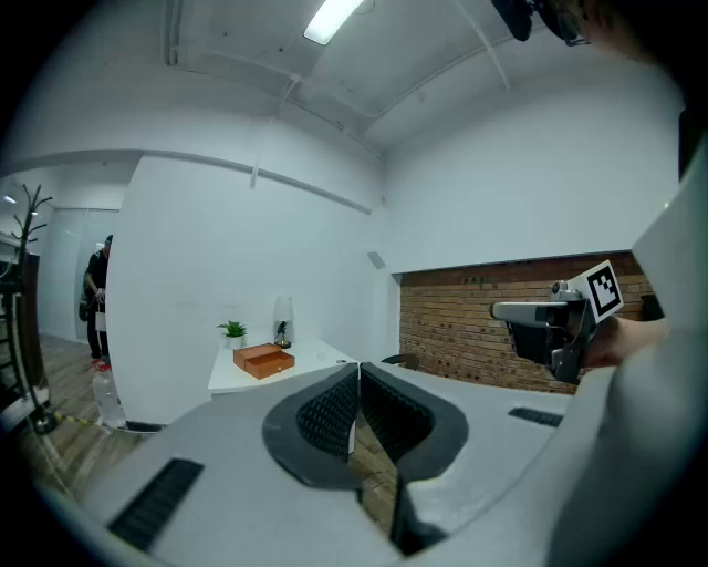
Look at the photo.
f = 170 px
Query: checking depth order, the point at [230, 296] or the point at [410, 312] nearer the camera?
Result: The point at [230, 296].
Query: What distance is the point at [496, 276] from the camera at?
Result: ~1.14 m.
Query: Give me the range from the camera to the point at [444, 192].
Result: ~1.37 m.
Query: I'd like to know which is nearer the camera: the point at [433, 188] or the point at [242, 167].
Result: The point at [242, 167].
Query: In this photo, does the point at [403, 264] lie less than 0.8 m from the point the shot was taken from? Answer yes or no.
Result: No.
